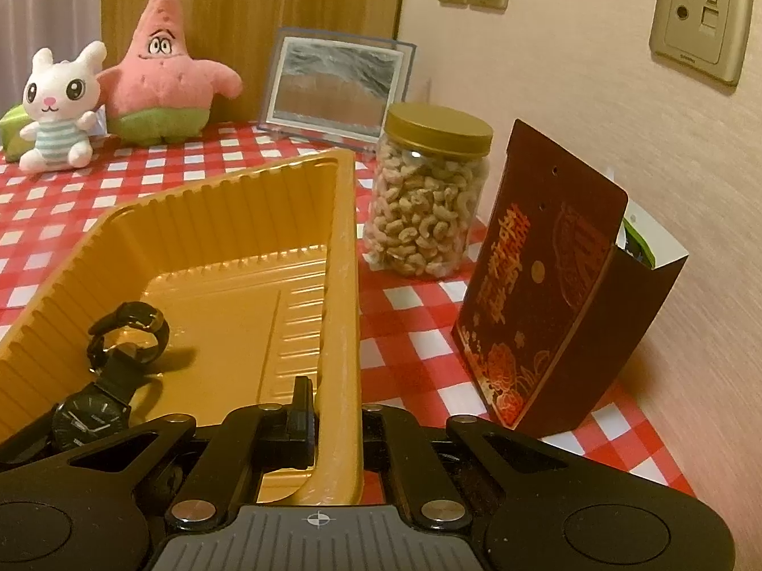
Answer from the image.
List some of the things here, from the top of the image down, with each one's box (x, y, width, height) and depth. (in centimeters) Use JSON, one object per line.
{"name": "framed picture", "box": [260, 28, 155, 122], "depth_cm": 57.7}
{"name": "white rabbit plush", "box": [19, 41, 87, 132], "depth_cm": 44.8}
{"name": "jar of cashews", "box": [364, 103, 129, 175], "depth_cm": 32.2}
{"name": "dark red box", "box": [453, 121, 234, 316], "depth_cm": 19.1}

